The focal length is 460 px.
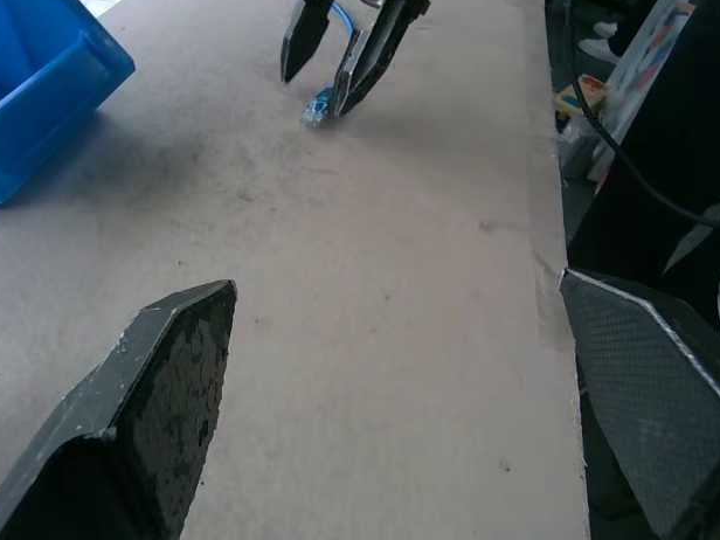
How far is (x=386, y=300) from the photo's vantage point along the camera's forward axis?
7.98 inches

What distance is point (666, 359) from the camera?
0.219ft

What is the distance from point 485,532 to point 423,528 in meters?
0.021

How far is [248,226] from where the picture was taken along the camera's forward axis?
21.9 cm

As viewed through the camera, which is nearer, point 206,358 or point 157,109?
point 206,358

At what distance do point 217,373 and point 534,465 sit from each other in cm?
12.8

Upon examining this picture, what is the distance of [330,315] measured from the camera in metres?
0.194

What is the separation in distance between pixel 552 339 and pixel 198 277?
155 mm

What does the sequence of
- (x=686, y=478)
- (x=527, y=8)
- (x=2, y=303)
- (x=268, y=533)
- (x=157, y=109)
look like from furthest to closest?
(x=527, y=8), (x=157, y=109), (x=2, y=303), (x=268, y=533), (x=686, y=478)

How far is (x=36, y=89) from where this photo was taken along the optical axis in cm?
19.5

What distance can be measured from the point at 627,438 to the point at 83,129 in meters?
0.290

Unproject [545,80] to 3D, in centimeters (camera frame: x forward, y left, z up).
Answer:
(35.2, -14.2, 14.6)

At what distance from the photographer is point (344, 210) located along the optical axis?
0.763 feet

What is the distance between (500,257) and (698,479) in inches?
6.77

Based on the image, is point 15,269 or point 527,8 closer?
point 15,269

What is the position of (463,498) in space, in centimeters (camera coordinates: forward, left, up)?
(15.5, -3.5, -7.7)

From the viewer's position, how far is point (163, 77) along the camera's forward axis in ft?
0.953

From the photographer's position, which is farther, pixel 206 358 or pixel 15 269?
pixel 15 269

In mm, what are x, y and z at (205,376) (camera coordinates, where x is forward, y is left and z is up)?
(82, 27, -19)

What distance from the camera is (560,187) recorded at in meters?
0.268

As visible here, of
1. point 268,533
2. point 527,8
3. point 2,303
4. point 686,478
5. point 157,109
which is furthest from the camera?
point 527,8

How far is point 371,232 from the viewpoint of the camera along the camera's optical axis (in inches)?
8.91

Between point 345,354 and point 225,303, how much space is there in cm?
9.7
